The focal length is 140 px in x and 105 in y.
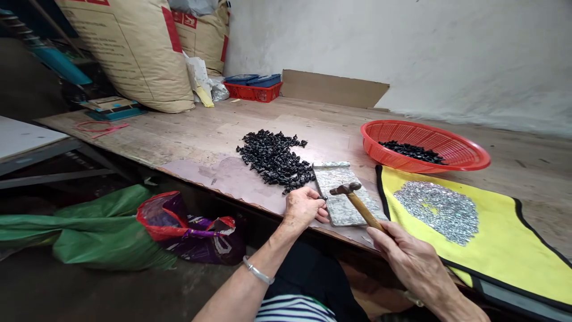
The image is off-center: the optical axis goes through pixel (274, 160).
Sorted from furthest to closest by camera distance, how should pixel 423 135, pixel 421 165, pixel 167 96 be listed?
pixel 167 96 → pixel 423 135 → pixel 421 165

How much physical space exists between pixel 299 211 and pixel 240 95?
961 millimetres

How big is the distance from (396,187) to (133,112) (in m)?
1.11

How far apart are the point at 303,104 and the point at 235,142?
62.4cm

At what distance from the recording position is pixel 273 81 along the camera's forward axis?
781 millimetres

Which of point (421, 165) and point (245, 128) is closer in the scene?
point (421, 165)

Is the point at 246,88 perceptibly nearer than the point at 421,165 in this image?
No

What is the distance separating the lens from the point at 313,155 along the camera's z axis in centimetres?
47.1

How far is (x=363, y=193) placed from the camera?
336 mm

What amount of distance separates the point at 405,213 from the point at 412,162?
0.518 ft

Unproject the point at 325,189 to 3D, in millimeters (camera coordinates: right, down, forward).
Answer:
(123, 94, 343)

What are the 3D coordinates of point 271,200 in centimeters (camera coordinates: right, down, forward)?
(-0.9, 12.3, 32.7)

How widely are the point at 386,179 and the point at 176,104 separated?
3.096ft

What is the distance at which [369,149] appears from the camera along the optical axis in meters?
0.43

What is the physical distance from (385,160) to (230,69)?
45.29 inches

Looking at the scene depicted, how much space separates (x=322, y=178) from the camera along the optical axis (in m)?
0.37

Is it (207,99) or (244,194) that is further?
(207,99)

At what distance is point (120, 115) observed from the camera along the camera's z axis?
646mm

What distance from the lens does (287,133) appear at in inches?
22.29

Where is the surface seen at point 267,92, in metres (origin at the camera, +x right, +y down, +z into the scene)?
(-0.045, -0.522, 0.819)

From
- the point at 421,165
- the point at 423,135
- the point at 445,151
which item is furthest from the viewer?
the point at 423,135

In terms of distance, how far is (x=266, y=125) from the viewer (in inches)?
24.83

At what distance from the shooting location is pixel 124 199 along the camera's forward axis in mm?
691
